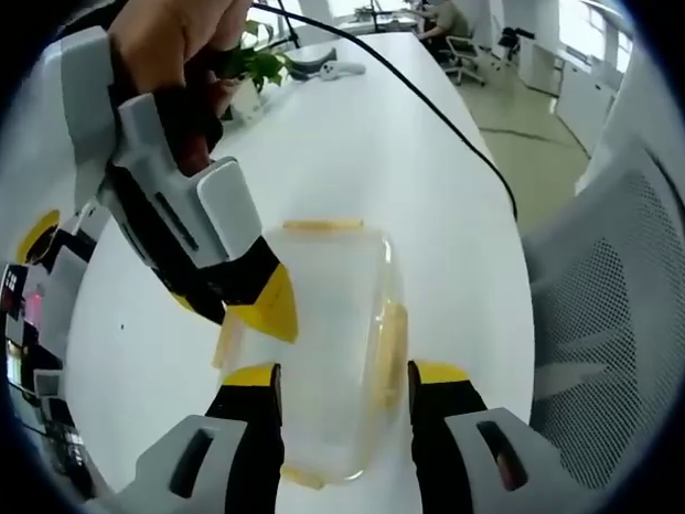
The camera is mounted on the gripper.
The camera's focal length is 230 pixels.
Between point (274, 143) and point (363, 407), the one that lies farther from the camera is point (274, 143).
Between point (340, 387) and point (286, 99), the one that lies farther from the camera is point (286, 99).
Between point (292, 374) and point (375, 434), the one that lies farther from the camera is point (292, 374).
